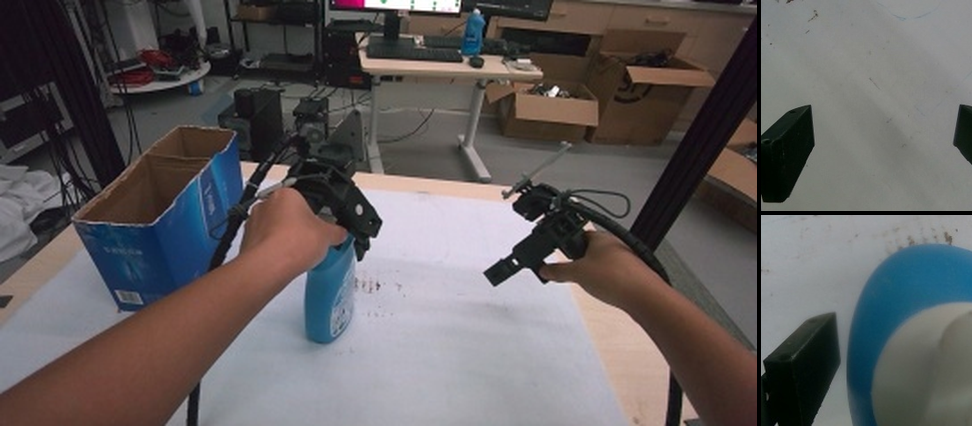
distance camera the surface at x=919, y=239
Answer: approximately 22.1 centimeters
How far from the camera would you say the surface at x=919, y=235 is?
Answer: approximately 22.0 centimeters
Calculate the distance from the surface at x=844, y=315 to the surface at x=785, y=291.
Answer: approximately 5.9 centimeters
